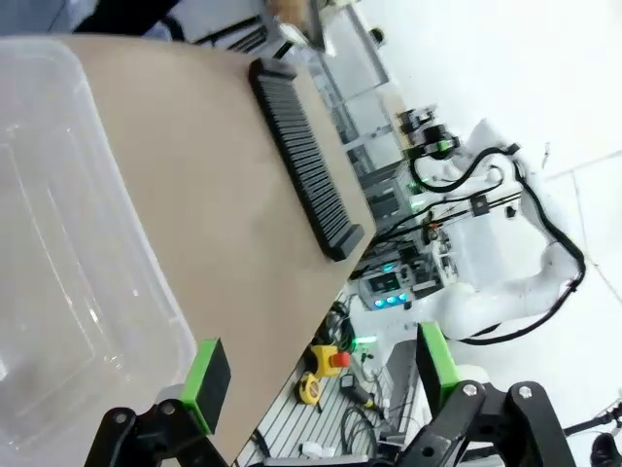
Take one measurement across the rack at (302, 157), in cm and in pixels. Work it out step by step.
Actual size ≈ 48.0 cm
Opposite edges: (264, 60), (348, 255)
Size in the image = √((348 − 264)² + (255 − 60)²) = 212 px
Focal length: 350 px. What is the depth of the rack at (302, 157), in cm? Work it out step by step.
Distance = focal length × actual size / size in the image = 350 × 48.0 / 212 = 79.2 cm
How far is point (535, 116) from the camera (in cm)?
338.9
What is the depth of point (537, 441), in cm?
6.7
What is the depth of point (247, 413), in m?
0.439
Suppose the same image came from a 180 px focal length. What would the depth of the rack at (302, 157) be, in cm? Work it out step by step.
Distance = focal length × actual size / size in the image = 180 × 48.0 / 212 = 40.8 cm
